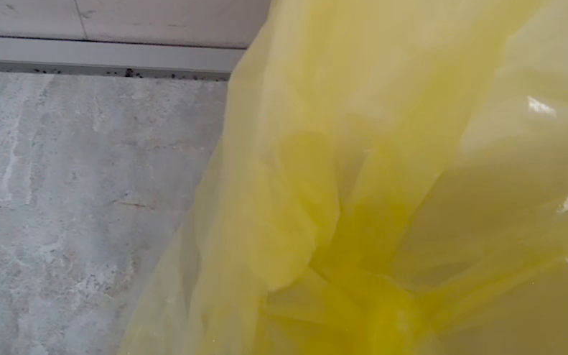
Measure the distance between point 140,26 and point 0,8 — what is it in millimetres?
108

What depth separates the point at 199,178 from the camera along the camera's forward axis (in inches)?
14.01

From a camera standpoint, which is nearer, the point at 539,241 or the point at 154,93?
the point at 539,241

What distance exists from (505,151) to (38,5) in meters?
0.326

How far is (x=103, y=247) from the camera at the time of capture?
13.04 inches

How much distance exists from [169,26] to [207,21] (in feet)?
0.103

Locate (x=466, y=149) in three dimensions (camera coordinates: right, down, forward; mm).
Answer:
(80, -13, 231)

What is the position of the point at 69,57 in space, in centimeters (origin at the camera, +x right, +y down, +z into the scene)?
(-17.7, -9.1, 36.6)

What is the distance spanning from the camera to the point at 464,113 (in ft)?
0.694

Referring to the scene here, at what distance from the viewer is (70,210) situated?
332 mm

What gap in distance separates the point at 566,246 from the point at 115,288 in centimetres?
25.9

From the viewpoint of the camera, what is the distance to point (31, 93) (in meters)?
0.345

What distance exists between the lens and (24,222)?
0.324 m

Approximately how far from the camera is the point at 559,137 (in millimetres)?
220

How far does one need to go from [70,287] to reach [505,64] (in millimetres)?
285

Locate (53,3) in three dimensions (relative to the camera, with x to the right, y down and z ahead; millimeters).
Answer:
(-178, -124, 336)

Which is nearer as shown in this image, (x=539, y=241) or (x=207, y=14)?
(x=539, y=241)

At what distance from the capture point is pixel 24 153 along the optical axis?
334 mm

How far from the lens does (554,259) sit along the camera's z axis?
24.3 centimetres
